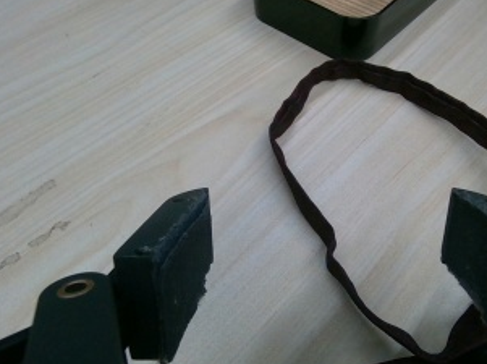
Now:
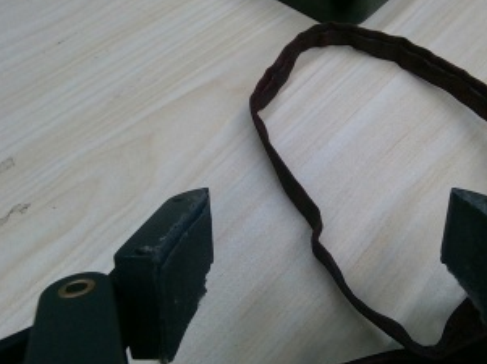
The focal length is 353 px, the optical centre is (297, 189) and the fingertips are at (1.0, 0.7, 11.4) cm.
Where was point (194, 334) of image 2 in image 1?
[218, 341]
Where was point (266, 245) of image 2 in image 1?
[284, 260]
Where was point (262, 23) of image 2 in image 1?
[279, 58]
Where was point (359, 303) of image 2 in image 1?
[370, 313]
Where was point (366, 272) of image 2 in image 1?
[376, 286]
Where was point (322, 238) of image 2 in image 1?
[336, 254]
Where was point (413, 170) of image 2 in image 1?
[418, 193]
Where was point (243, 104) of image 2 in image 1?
[262, 132]
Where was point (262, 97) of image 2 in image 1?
[280, 125]
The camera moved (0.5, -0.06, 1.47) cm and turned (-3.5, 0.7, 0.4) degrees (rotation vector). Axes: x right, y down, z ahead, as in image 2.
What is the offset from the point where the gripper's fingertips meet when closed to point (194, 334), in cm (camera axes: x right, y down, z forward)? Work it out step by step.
Same point in image 1: (218, 341)
Lens distortion: small
Corrected for the turn = (218, 341) rotated by (3.5, -0.7, -0.4) degrees = (216, 317)
Shift in x = 216 - 194 = 22 px
Pixels from centre = 216 - 297 = -81 px
Depth = (focal length · move right - pixels from centre · move ahead) / shift = (353 · 0.5 - (-81) · 1.47) / 22 = (176.5 - (-119.07)) / 22 = 295.57 / 22 = 13.4 cm
Right of the camera = (x - centre x) · depth / focal length = (194 - 297) · 13.4 / 353 = -3.9 cm
Down from the camera = (y - centre y) · depth / focal length = (334 - 189) · 13.4 / 353 = 5.5 cm
From the fingertips = (right, down, depth) - fingertips = (-3.9, 5.5, 13.4) - (1.0, 0.7, 11.4) = (-4.9, 4.8, 2.0) cm
Would closing now pinch that exact spot? no
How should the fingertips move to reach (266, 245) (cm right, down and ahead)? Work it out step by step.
Same point in image 1: (284, 260)
Lens distortion: small
Corrected for the turn = (284, 260) rotated by (3.5, -0.7, -0.4) degrees = (280, 238)
Shift in x = 280 - 266 = 14 px
Pixels from centre = 280 - 297 = -17 px
Depth = (focal length · move right - pixels from centre · move ahead) / shift = (353 · 0.5 - (-17) · 1.47) / 14 = (176.5 - (-24.99)) / 14 = 201.49 / 14 = 14.4 cm
Right of the camera = (x - centre x) · depth / focal length = (266 - 297) · 14.4 / 353 = -1.3 cm
Down from the camera = (y - centre y) · depth / focal length = (245 - 189) · 14.4 / 353 = 2.3 cm
From the fingertips = (right, down, depth) - fingertips = (-1.3, 2.3, 14.4) - (1.0, 0.7, 11.4) = (-2.3, 1.6, 3.0) cm
Would closing now pinch that exact spot? no
